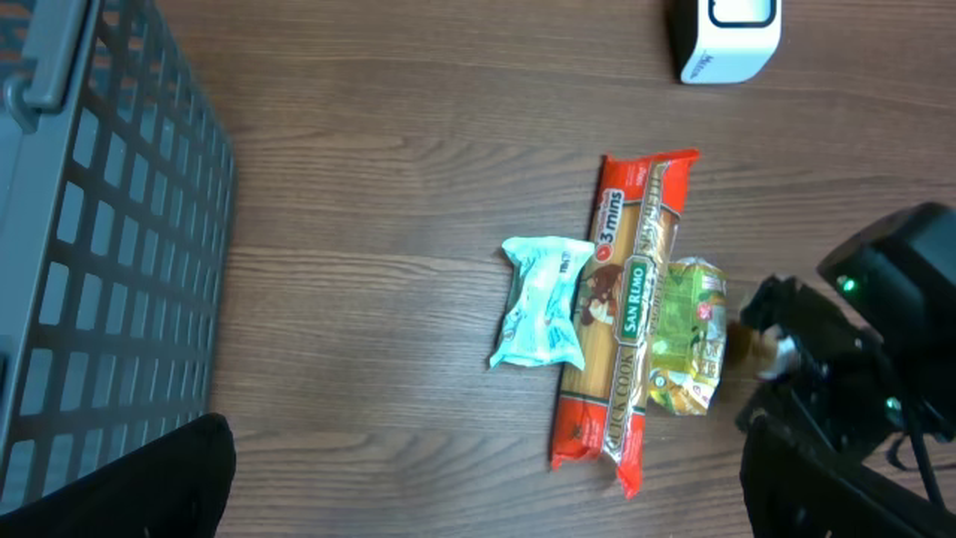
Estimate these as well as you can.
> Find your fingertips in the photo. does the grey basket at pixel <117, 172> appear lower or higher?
In the photo, the grey basket at pixel <117, 172> appears higher than the fingertips.
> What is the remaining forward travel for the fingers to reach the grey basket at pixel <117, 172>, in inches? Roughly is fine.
Roughly 7 inches ahead of the tips.
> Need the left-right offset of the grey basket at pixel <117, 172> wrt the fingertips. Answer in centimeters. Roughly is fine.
19 centimeters to the left, roughly.
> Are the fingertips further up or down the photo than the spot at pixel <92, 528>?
The fingertips are further up in the photo.
